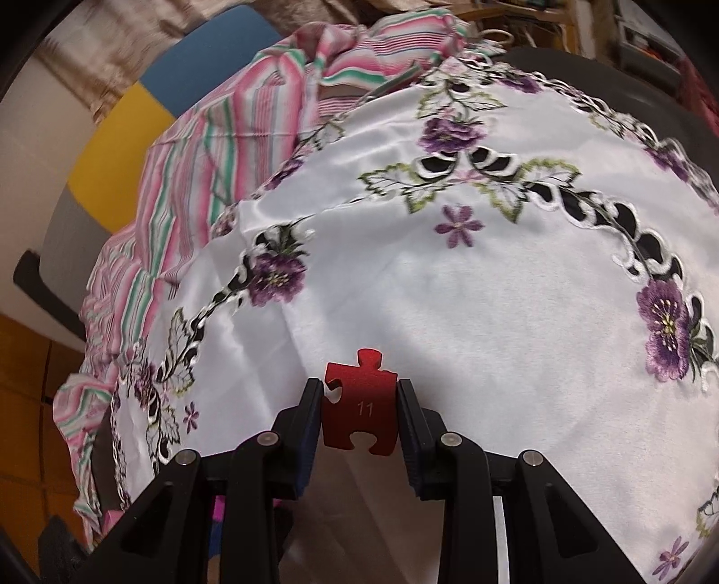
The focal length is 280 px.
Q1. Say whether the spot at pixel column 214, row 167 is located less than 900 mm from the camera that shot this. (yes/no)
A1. Yes.

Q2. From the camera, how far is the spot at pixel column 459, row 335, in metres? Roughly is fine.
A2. 0.14

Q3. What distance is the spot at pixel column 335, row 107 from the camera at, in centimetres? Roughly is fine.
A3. 30

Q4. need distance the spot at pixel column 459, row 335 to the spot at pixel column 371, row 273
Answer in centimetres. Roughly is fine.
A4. 7

